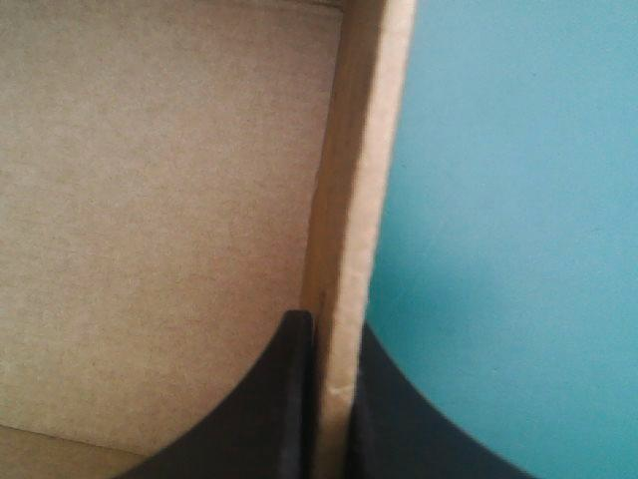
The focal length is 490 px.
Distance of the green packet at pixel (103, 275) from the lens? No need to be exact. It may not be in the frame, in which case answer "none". none
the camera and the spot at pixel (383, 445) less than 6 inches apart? Yes
